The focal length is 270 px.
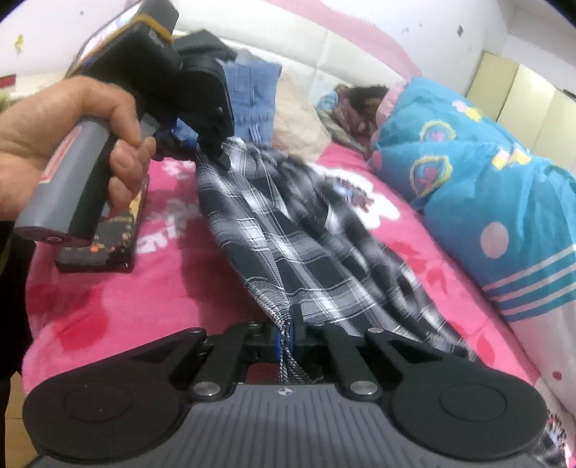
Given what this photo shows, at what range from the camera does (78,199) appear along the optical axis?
0.319 feet

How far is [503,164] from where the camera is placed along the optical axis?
1.255 feet

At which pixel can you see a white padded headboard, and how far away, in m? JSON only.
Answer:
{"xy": [324, 54], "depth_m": 0.889}

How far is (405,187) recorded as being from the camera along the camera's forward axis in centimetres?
58.5

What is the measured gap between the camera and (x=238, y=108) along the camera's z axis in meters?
0.417

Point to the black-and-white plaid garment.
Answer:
(288, 230)

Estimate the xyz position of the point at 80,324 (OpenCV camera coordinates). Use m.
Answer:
(-0.142, 0.053, 0.137)

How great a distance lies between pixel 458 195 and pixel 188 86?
495 millimetres

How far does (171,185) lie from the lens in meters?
0.301

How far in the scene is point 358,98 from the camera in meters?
0.932

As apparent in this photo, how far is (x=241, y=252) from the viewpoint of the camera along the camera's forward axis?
15.5cm

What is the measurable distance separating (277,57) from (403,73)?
2.476 ft

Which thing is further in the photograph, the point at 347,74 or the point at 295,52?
the point at 347,74

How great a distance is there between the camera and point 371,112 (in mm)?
903

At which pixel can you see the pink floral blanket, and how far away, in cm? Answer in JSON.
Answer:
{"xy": [108, 295], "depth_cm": 15.8}

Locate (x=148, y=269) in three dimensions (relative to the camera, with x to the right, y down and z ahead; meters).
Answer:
(-0.113, 0.018, 0.196)

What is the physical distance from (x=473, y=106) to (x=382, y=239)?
0.769m

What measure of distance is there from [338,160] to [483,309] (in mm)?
475

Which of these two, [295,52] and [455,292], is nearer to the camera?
[455,292]

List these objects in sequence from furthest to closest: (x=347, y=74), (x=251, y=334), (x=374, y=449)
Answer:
(x=347, y=74), (x=251, y=334), (x=374, y=449)
